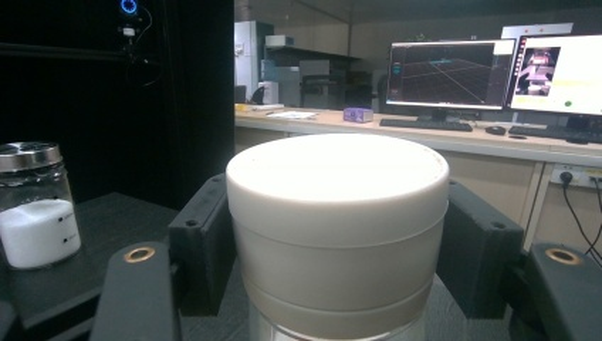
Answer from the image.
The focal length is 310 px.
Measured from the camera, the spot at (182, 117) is 1.506m away.
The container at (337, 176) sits 0.070m from the camera.
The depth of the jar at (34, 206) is 0.255m.
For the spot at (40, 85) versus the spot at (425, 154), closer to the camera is the spot at (425, 154).
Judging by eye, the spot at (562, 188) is 1.183m from the camera.
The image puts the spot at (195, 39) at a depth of 1.387m.
